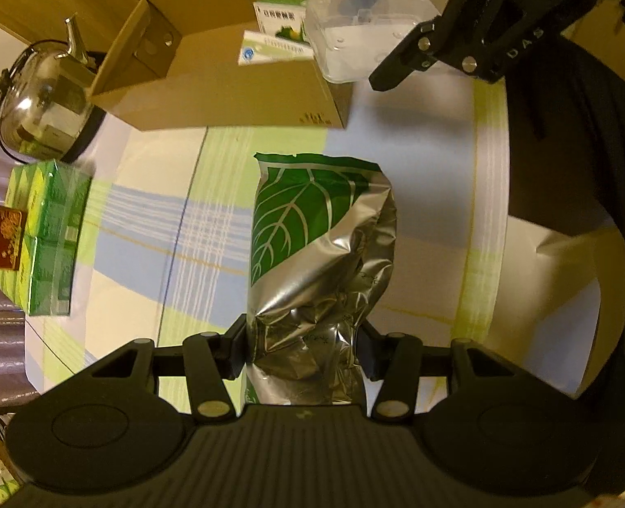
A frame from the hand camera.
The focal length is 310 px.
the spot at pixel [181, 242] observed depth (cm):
39.3
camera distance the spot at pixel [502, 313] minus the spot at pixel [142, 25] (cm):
23.4
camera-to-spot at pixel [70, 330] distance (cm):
43.3
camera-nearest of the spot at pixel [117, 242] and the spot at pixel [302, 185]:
spot at pixel [302, 185]
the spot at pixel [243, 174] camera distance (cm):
38.1
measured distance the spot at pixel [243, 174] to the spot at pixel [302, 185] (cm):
28.8
